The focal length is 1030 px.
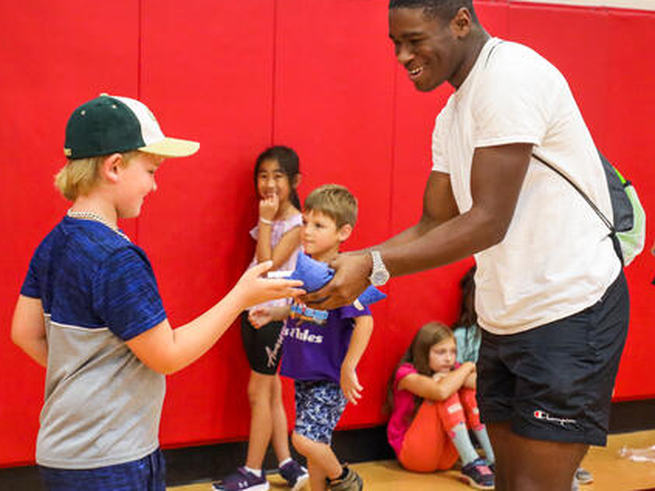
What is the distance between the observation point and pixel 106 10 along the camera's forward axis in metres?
4.63

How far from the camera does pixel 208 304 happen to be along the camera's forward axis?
4.98 metres

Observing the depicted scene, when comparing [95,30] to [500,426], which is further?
[95,30]

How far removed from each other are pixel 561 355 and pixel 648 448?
392 centimetres

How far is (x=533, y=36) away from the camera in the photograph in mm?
5842

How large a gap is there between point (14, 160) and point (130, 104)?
2.27 metres

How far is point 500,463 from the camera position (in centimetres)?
253

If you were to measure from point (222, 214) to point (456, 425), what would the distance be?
63.0 inches

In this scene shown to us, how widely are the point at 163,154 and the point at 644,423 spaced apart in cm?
487

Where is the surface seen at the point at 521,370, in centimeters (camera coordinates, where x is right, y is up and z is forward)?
(44, -29, 237)

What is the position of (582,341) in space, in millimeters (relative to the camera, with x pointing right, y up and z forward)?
(568, -214, 2316)

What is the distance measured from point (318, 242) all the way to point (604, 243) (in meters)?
1.68

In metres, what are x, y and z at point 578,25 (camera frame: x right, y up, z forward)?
(1.44, 1.26, 6.00)

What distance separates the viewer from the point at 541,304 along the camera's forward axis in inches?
91.2

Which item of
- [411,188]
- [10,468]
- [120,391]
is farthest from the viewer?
[411,188]

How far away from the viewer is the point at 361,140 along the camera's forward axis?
5.38 metres

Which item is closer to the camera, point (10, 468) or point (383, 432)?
point (10, 468)

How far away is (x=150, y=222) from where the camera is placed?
4.80 m

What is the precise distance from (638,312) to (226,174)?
9.20 feet

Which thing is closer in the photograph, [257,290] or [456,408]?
[257,290]

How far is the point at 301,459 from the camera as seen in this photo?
5300 mm

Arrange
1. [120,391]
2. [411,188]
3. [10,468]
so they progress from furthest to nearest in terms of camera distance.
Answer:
[411,188] → [10,468] → [120,391]

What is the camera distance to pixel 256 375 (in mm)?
4950
